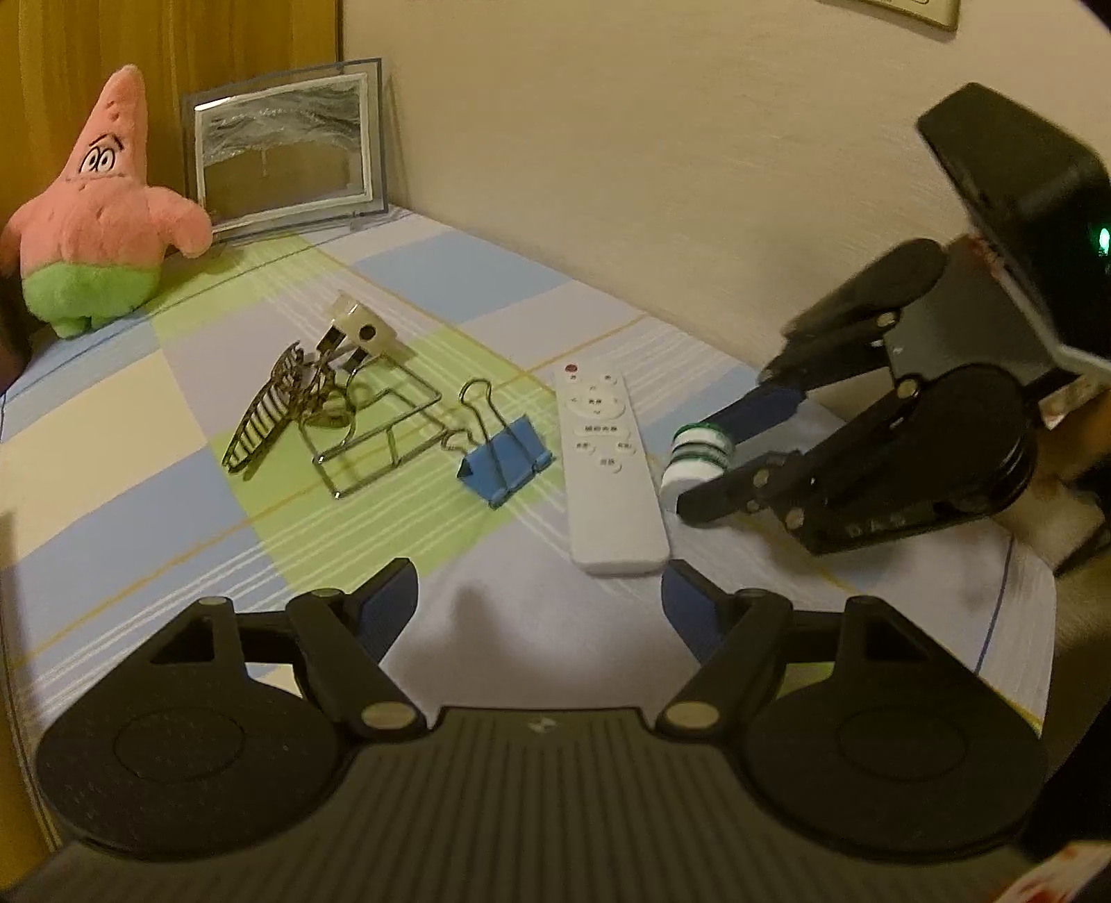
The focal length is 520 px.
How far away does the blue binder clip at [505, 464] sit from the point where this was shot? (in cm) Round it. Roughly 23 centimeters.
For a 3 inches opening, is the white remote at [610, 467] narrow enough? Yep
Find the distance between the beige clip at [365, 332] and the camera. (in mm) About 279 millimeters.
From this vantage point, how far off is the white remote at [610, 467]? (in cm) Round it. Close to 23 centimeters.
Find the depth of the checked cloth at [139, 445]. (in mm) Roughly 242 millimeters from the viewpoint.
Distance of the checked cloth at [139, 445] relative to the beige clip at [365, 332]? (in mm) It comes to 158 millimeters.
